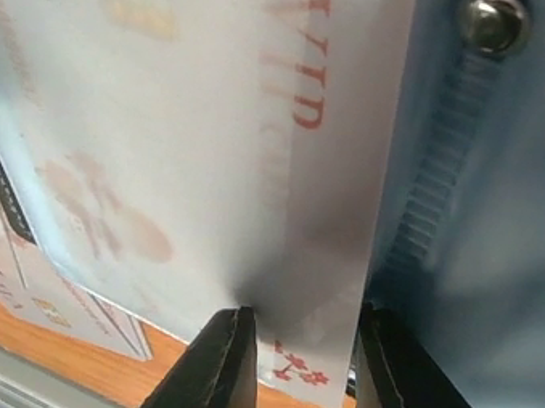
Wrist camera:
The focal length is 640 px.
Question: sideways and vertical correction to aim the gripper at the half-inserted card near (x=346, y=106)? Answer in cm. Answer in a sentence.
Answer: Depth aside, aligning with the half-inserted card near (x=346, y=106) needs a move of 0.4cm to the right and 4.8cm up.

Question: sideways and vertical correction to aim the gripper at the sleeved card near (x=97, y=42)? Answer in cm. Answer in a sentence.
Answer: Depth aside, aligning with the sleeved card near (x=97, y=42) needs a move of 2.2cm to the left and 5.0cm up.

Question: sideways and vertical correction to aim the gripper at the snap stud near (x=494, y=21)? Answer in cm. Answer in a sentence.
Answer: Depth aside, aligning with the snap stud near (x=494, y=21) needs a move of 1.6cm to the right and 5.6cm up.

